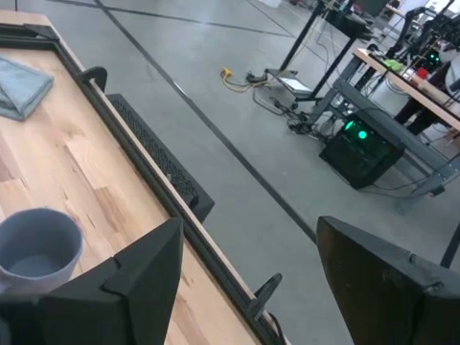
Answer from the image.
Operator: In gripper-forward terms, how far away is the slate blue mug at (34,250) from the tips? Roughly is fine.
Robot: 0.23 metres
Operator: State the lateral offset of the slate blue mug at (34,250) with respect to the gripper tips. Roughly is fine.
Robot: left: 0.24 metres
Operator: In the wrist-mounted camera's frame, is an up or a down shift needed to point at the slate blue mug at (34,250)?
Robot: down
